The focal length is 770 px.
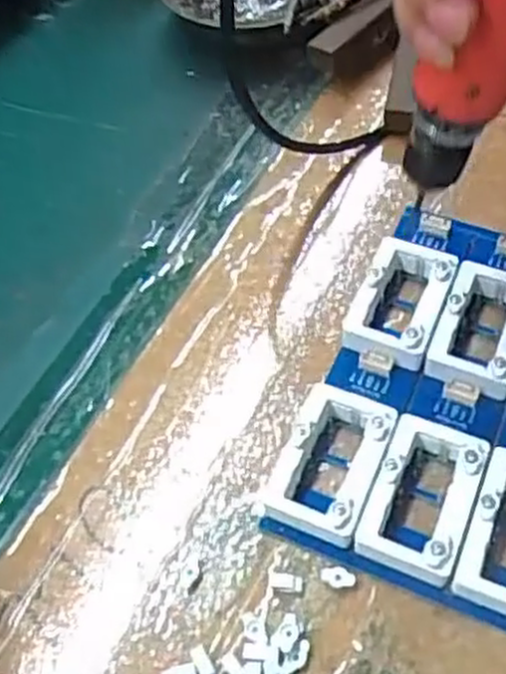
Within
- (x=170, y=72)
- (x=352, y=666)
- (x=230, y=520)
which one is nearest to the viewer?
(x=352, y=666)

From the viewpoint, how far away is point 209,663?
30.1 cm

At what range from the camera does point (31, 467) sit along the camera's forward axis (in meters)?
0.36

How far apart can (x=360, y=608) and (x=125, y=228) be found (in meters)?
0.24

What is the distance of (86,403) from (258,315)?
0.10m

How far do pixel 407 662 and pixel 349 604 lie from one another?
1.21 inches

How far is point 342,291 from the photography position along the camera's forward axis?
38.9cm

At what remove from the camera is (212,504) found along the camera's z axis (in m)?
0.34

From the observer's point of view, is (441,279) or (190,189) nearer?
(441,279)

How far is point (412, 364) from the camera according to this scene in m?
0.35

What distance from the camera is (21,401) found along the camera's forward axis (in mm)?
381

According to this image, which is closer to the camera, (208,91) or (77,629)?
(77,629)

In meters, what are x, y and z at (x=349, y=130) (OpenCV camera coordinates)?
(0.059, -0.126, 0.463)

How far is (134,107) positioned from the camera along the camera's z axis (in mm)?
494

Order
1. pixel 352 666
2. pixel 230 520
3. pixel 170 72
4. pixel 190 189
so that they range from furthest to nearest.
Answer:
1. pixel 170 72
2. pixel 190 189
3. pixel 230 520
4. pixel 352 666

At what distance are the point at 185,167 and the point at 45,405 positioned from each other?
0.16 metres

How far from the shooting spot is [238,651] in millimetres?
302

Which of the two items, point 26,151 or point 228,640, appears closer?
point 228,640

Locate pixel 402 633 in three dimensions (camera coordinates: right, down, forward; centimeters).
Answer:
(5.9, 11.6, 30.3)

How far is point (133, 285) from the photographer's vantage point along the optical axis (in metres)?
0.41

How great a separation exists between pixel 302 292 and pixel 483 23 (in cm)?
17.5

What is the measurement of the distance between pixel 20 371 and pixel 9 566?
0.324ft

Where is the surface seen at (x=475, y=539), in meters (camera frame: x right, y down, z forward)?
(0.088, 0.080, 0.302)
